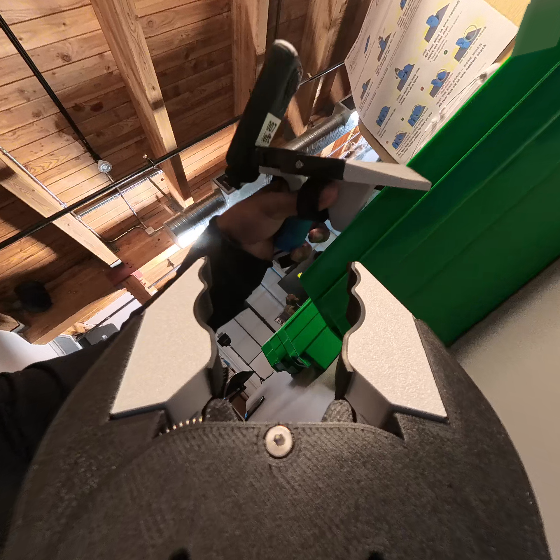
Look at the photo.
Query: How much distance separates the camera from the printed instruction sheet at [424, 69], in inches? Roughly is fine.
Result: 19
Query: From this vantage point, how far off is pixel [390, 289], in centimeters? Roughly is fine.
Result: 19
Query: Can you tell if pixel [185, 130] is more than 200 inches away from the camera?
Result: no
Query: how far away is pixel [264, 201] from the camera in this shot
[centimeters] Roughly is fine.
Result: 23
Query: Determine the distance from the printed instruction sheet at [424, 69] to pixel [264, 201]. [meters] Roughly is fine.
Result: 0.53
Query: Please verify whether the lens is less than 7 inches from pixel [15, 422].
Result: no
